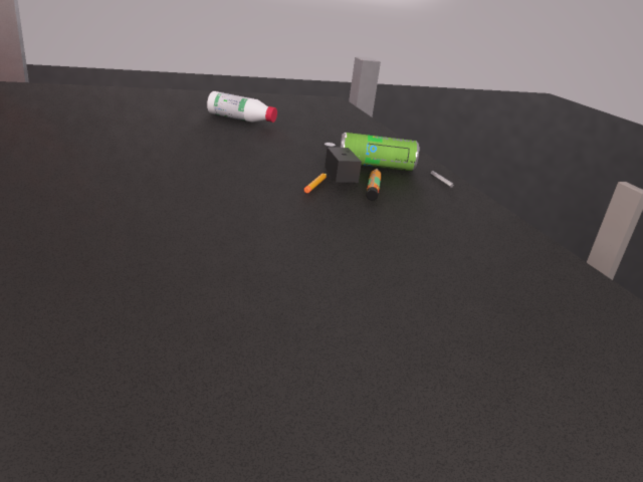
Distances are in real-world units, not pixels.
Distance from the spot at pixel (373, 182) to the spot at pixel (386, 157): 11 cm
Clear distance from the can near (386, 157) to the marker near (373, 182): 2 cm
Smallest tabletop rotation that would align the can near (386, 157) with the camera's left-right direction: 1 degree
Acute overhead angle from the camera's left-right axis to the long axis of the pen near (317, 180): 70 degrees
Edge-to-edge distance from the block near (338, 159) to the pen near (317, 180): 1 cm
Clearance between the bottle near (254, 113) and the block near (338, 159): 24 cm
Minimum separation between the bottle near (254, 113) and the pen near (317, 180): 28 cm
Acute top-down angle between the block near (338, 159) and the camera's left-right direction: 76 degrees
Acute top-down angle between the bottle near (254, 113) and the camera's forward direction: 74 degrees
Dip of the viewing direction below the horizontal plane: 27 degrees
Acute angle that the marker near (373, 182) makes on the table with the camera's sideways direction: 81 degrees
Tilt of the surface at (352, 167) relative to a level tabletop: 90 degrees
